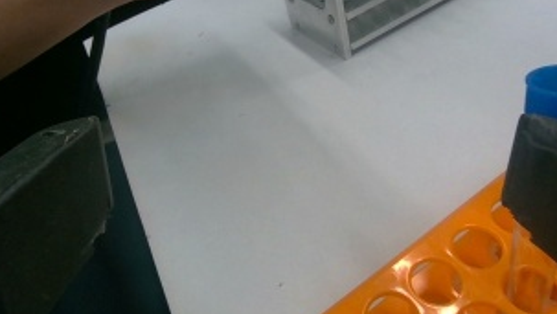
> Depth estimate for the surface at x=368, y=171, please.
Close to 26.2 centimeters.
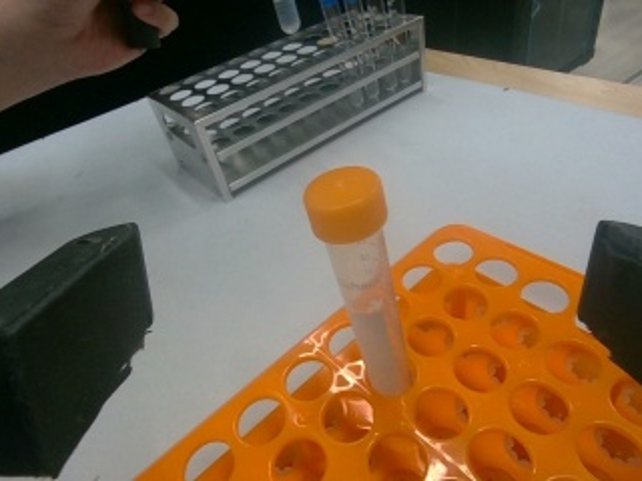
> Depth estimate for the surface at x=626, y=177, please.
Close to 28.9 centimeters.
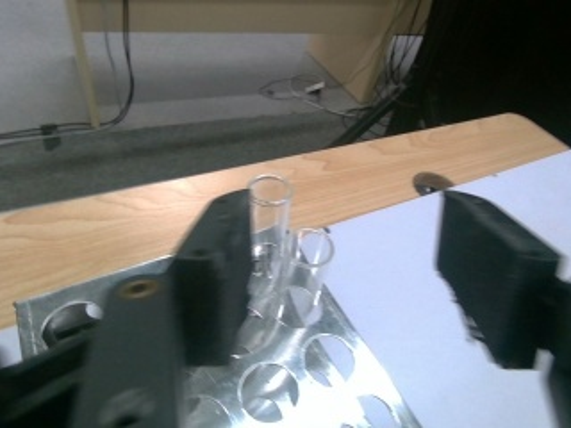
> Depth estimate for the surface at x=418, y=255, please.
Close to 27.5 centimeters.
